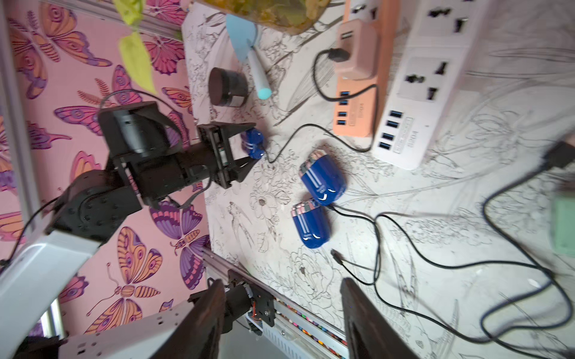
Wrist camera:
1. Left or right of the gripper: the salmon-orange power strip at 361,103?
Right
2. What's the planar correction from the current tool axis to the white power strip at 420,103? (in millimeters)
127 mm to the right; 60 mm up
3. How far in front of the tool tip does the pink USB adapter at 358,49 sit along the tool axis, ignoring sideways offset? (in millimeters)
Roughly 148 mm
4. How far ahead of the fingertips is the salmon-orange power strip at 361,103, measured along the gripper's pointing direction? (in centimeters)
Roughly 17.8 cm
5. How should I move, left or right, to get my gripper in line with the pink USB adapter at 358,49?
Right
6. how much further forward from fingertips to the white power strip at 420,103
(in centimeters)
Roughly 13.6 cm
